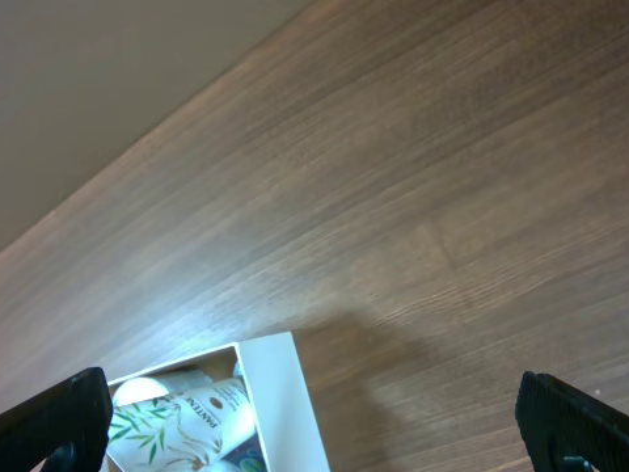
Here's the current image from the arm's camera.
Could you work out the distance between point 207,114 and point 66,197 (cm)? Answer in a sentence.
The distance from point 207,114 to point 66,197 is 25.6 cm.
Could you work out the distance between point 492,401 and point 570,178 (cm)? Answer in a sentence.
The distance from point 492,401 to point 570,178 is 20.7 cm.
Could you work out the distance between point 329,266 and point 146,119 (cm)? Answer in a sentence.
The distance from point 329,266 to point 146,119 is 31.1 cm.
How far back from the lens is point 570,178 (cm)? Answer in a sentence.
The range from the camera to point 570,178 is 36.4 cm.
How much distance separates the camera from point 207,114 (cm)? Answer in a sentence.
The depth of point 207,114 is 53.0 cm.
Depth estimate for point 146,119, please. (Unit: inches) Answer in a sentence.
From where the picture was taken, point 146,119 is about 21.6 in away.
